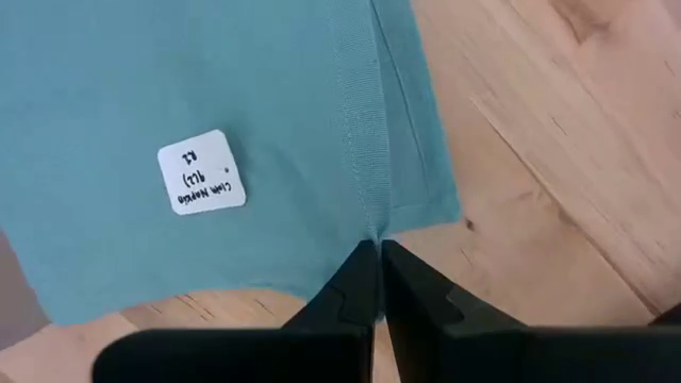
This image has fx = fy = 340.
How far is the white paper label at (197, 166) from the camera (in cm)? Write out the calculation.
True size ≈ 3.7 cm
Endpoints: (189, 139), (211, 210)
Size in the image = √((211 − 189)² + (210 − 139)²) = 74 px
Distance = focal length × true size / size in the image = 340 × 3.7 / 74 = 17.0 cm
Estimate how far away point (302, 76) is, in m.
0.160
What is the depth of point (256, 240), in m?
0.181
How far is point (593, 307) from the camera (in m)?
0.188
